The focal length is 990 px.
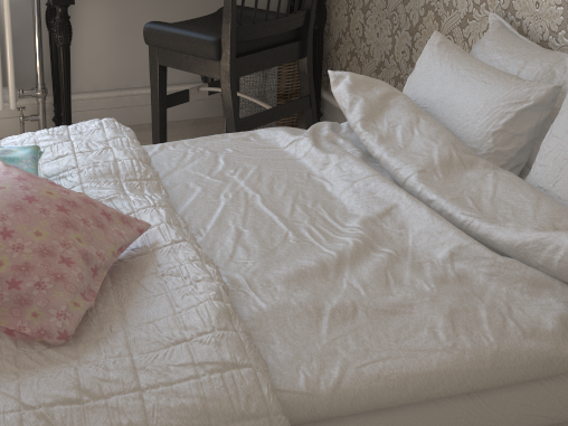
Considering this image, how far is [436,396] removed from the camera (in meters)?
1.54

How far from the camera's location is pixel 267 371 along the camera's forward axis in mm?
1462

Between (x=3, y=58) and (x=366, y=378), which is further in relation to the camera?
(x=3, y=58)

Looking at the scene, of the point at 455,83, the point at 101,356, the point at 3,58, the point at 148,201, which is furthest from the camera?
the point at 3,58

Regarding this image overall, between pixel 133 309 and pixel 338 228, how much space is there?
536 millimetres

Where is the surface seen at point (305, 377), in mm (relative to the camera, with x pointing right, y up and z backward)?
(31, -237, -1509)

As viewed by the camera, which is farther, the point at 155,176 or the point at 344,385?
the point at 155,176

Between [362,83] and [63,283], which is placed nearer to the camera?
[63,283]

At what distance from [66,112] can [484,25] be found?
161 centimetres

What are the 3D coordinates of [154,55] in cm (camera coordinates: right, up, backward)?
(-43, 52, -324)

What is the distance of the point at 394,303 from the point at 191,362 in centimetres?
41

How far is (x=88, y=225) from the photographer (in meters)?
1.66

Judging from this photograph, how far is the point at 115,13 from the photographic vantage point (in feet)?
12.7

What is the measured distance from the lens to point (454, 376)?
155 cm

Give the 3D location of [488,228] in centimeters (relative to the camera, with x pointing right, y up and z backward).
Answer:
(37, -3, -186)

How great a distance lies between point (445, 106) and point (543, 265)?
753mm

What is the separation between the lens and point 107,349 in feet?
4.88

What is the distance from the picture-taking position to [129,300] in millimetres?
1634

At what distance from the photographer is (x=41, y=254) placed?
156 cm

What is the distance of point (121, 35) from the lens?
154 inches

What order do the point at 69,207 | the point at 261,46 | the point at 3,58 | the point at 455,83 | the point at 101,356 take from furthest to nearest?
the point at 3,58 > the point at 261,46 > the point at 455,83 > the point at 69,207 > the point at 101,356

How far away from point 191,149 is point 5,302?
0.93m

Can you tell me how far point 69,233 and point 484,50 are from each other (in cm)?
134
